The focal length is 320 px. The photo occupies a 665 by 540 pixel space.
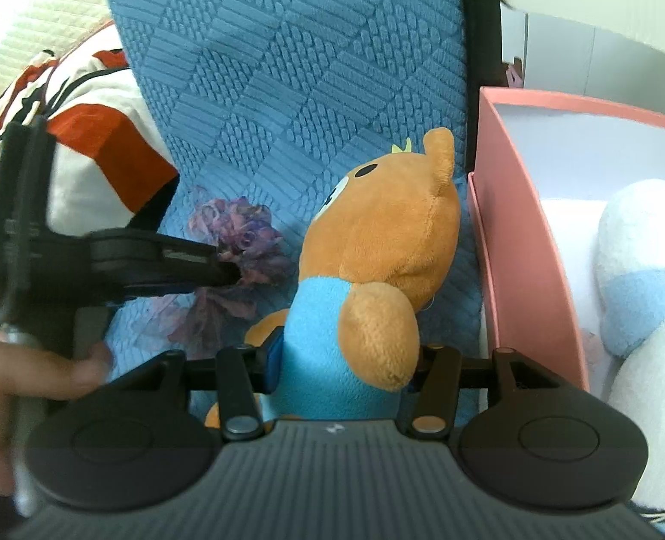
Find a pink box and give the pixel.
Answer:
(524,249)

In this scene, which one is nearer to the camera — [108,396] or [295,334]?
[108,396]

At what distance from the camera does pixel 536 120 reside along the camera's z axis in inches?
7.52

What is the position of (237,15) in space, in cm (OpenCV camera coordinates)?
(-8.2, -21.4, 19.7)

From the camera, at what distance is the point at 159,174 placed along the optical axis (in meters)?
0.437

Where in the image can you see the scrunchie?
(241, 245)

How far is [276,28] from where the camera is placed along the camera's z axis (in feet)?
0.674

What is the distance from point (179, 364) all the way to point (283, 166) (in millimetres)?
282

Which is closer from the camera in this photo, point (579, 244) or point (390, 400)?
point (390, 400)

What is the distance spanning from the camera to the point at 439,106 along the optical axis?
0.232 metres

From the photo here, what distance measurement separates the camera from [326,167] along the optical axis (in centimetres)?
31.5

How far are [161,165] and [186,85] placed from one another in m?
0.219

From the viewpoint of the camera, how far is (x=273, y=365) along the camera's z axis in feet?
0.329

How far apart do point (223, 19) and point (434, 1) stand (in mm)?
175

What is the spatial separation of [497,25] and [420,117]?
0.360ft

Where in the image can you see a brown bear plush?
[374,249]

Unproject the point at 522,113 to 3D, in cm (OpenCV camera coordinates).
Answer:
(14.5, -11.8, 19.0)

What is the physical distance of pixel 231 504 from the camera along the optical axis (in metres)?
0.039

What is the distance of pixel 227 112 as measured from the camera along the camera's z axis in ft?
0.931

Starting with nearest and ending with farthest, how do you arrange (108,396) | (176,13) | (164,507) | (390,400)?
(164,507)
(108,396)
(390,400)
(176,13)
